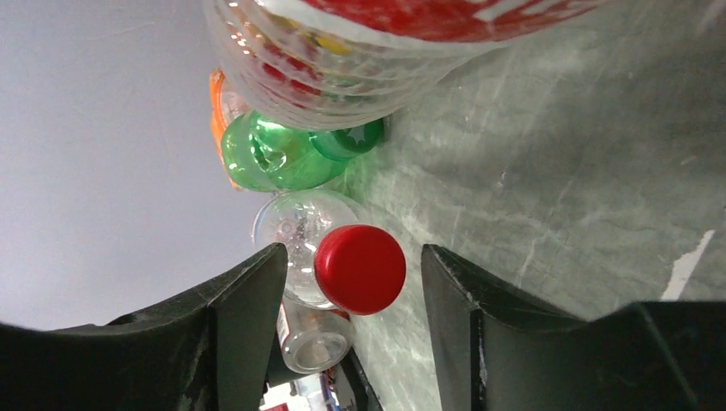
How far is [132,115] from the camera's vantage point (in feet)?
1.54

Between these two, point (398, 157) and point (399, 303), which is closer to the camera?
point (398, 157)

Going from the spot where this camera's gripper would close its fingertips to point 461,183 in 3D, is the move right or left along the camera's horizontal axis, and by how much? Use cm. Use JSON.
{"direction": "right", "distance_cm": 3.7}

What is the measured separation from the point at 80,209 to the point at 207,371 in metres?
0.55

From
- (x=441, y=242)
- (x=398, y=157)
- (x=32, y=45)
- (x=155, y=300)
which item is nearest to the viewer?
(x=441, y=242)

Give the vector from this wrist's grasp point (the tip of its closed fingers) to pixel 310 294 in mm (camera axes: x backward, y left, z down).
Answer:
(-57, 27, 32)

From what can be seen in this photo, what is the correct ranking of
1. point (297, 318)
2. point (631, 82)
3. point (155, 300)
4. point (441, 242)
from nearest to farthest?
1. point (631, 82)
2. point (441, 242)
3. point (297, 318)
4. point (155, 300)

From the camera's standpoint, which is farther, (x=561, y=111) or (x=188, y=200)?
(x=188, y=200)

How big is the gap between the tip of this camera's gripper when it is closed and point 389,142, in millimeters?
55

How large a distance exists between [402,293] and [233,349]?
114 mm

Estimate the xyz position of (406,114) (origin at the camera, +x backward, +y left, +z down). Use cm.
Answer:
(-15.4, -1.5, -3.7)

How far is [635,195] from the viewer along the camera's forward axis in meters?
0.07

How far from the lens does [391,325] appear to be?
0.701ft

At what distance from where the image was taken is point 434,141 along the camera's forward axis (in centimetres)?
13.8

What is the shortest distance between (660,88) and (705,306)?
0.158ft

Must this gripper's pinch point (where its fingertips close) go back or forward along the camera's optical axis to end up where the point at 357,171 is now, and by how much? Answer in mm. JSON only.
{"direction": "forward", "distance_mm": 73}

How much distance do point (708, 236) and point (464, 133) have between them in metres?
0.07

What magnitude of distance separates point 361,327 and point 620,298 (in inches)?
8.48

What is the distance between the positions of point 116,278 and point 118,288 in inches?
0.67

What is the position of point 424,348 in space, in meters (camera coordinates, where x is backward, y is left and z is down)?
(-0.179, -0.026, 0.070)

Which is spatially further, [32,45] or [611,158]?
[32,45]

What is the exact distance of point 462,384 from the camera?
0.273ft

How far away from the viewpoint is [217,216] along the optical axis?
0.58m

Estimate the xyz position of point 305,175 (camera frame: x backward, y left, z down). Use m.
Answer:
(-0.206, 0.036, -0.016)

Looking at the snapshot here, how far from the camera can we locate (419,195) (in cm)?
15.6

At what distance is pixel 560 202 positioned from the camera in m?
0.09

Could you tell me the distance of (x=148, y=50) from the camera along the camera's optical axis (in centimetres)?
44.8
